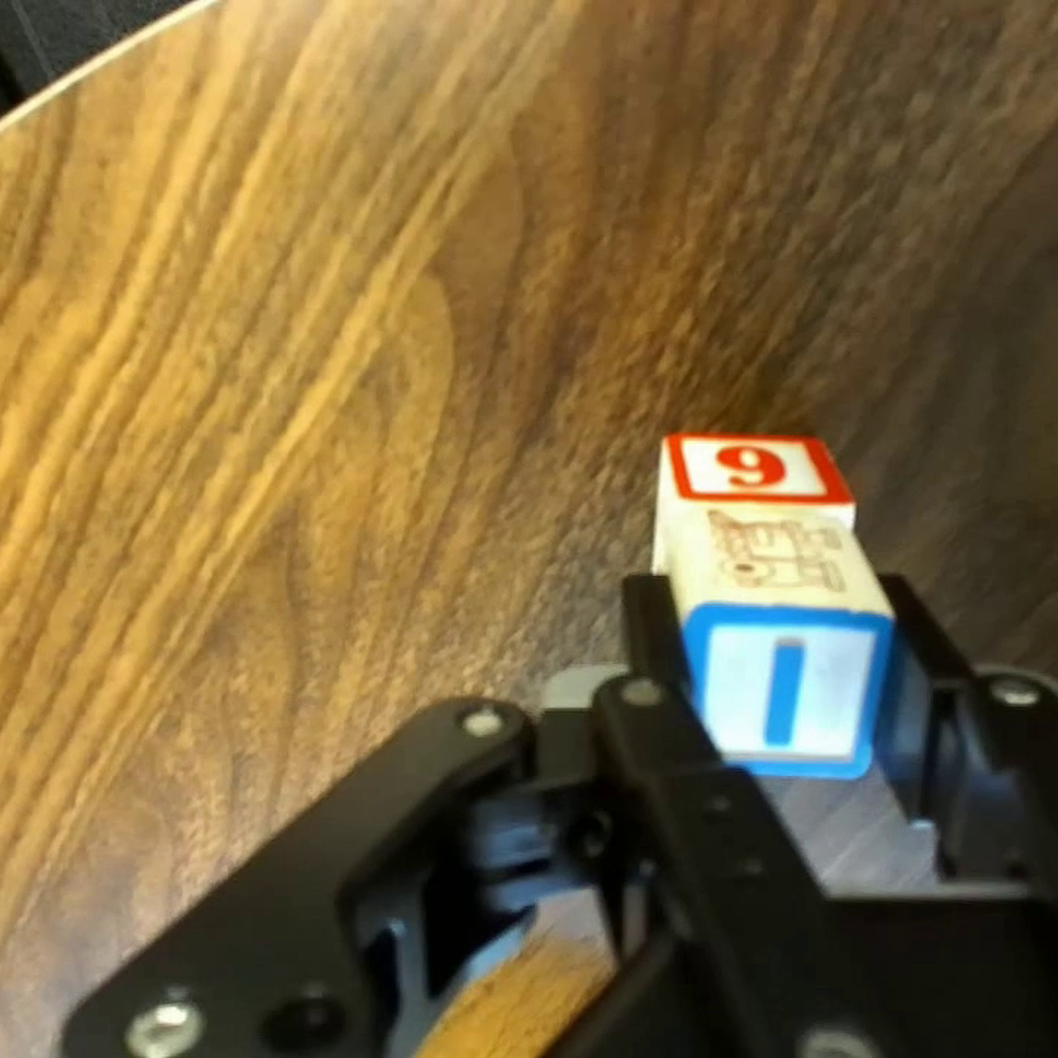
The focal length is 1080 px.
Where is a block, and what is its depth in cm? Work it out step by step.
Location: (782, 604)
Edge pixels: (683, 638), (890, 642)
Span in pixels = √((890 − 683)² + (642 − 638)²) = 207 px
Real span ≈ 2.9 cm
Depth = focal length × real span ÷ span in pixels = 1080 × 2.9 ÷ 207 = 15.1 cm
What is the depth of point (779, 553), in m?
0.16
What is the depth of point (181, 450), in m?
0.20
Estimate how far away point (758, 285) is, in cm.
18.9
